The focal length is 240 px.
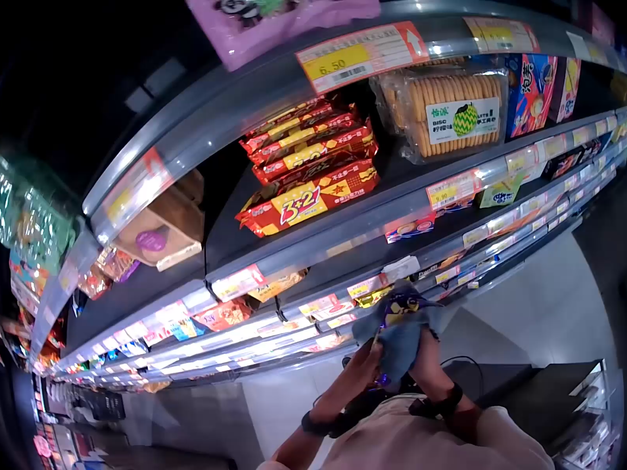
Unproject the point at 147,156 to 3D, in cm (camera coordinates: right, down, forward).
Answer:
(-13.8, -6.8, 15.8)

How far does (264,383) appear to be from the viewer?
154.4 cm

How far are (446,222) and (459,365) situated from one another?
1096mm

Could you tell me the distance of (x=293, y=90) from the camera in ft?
0.48

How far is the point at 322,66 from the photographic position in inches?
5.45

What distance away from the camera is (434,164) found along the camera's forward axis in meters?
0.31

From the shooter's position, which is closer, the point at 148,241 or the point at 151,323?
the point at 148,241

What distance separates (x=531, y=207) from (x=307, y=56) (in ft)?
2.23

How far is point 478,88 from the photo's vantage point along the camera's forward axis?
21.8 centimetres

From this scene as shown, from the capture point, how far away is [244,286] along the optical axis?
36.7 cm

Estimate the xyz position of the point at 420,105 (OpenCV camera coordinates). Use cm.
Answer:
(13.0, -16.4, 24.9)

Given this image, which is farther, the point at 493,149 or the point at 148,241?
the point at 148,241

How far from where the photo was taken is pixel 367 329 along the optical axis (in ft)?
1.39

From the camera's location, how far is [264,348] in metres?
0.93

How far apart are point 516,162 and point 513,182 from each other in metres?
0.17

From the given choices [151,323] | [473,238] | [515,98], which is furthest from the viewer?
[473,238]

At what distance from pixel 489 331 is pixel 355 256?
1191 millimetres

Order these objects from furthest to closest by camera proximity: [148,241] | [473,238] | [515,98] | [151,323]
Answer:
[473,238] > [151,323] > [148,241] > [515,98]

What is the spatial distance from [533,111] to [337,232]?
0.41 meters

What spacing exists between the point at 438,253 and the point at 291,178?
1.273 ft

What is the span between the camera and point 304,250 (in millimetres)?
342

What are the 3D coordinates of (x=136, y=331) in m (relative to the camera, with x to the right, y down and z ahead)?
(-0.422, 0.217, 0.422)
